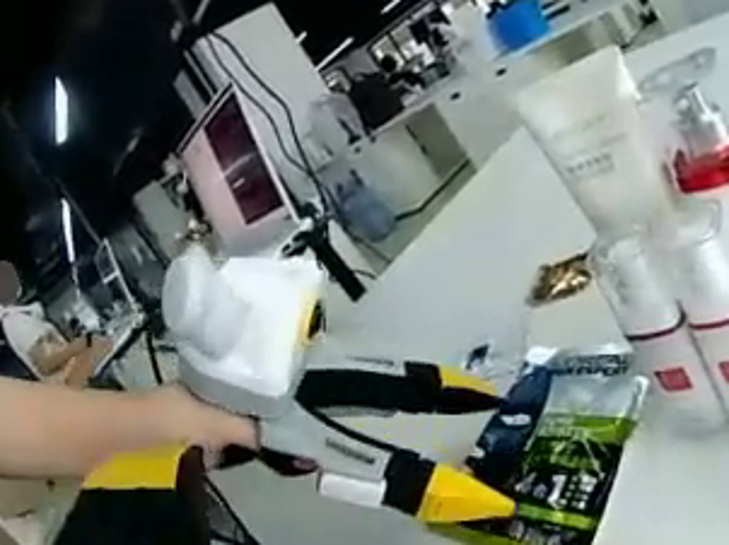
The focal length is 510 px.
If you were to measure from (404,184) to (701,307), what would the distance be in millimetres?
3613

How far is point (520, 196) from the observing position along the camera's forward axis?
67.0 centimetres

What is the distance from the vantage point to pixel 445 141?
366.6cm

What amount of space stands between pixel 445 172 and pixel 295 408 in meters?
3.653

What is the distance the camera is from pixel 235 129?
2.459ft

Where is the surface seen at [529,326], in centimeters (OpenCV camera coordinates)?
(13.5, 4.7, 40.4)

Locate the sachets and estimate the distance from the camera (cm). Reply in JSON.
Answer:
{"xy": [561, 452], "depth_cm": 26.9}

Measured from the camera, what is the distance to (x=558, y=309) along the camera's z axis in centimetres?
39.3

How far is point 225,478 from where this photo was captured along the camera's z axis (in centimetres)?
55.4

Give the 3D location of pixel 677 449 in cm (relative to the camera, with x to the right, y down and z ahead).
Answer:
(15.3, 9.7, 21.4)

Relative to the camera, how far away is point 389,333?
585mm

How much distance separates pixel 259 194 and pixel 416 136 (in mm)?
3127

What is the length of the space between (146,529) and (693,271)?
0.608 ft

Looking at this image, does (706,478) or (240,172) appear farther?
(240,172)

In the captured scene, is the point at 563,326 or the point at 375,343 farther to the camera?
the point at 375,343

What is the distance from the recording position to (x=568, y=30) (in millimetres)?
2229

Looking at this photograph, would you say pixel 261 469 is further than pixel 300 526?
Yes

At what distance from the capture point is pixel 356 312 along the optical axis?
724 mm
